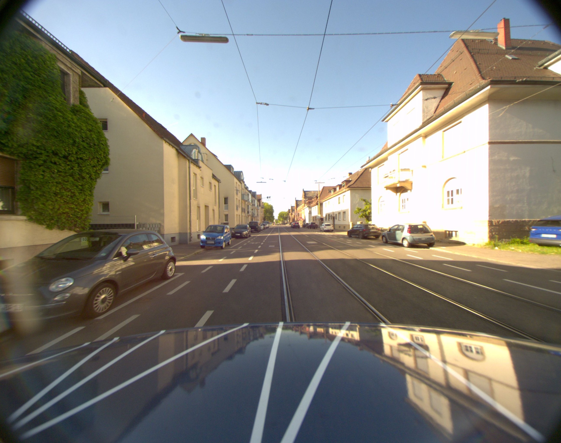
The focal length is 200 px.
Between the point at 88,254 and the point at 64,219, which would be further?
the point at 64,219

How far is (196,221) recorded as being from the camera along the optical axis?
16556 mm

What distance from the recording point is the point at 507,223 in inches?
421

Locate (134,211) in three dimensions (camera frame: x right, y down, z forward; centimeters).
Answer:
(-962, -80, 1284)

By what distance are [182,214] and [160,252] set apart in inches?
403

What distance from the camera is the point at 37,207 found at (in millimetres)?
5573

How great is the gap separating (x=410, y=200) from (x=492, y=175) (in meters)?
5.97

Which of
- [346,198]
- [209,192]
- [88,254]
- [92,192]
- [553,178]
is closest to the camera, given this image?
[88,254]

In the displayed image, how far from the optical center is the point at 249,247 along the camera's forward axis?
533 inches

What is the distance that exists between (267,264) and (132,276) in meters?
4.52

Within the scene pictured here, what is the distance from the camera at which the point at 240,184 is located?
35811 mm

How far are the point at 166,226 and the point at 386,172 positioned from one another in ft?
69.0

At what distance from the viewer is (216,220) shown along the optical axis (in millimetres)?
21854

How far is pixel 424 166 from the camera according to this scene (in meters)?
15.1

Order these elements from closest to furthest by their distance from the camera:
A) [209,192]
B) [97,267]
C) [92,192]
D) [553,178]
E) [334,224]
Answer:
[97,267] < [92,192] < [553,178] < [209,192] < [334,224]

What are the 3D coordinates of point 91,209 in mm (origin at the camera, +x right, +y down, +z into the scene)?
(-7029, -539, 7281)

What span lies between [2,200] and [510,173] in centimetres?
2086

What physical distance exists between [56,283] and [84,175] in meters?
5.28

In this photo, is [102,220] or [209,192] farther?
[209,192]

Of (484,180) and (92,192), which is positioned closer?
(92,192)

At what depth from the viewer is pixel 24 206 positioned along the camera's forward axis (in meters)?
5.43

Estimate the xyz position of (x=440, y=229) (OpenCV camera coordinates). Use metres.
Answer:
(11.14, 0.38, 13.77)

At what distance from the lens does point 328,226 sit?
108ft
